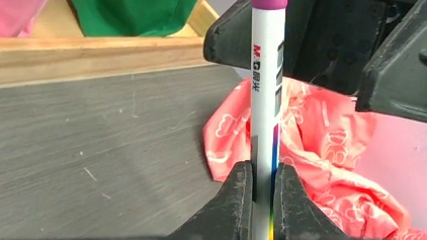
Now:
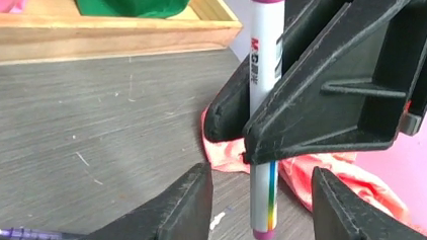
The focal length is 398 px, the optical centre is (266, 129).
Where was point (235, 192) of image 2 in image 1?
hidden
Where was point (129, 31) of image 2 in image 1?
[131, 50]
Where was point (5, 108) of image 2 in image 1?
[15, 128]
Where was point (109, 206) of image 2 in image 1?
[117, 218]
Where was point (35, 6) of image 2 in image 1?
[41, 30]
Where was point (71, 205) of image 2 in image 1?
[81, 218]
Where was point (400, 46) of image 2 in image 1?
moved
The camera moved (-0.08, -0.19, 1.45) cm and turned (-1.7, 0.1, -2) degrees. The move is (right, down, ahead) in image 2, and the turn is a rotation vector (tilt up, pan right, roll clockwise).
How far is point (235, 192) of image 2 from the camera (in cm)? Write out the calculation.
Same point in image 1: hidden, so can't triangulate
Depth ≈ 47.6 cm
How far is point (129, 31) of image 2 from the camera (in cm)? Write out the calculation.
Same point in image 1: (131, 50)
Lens distortion: small
Corrected for the turn = (131, 50) rotated by (1.7, -0.1, 2) degrees = (132, 33)
Parallax in x = 132 - 129 = 3 px, too small to triangulate
Depth ≈ 45.6 cm
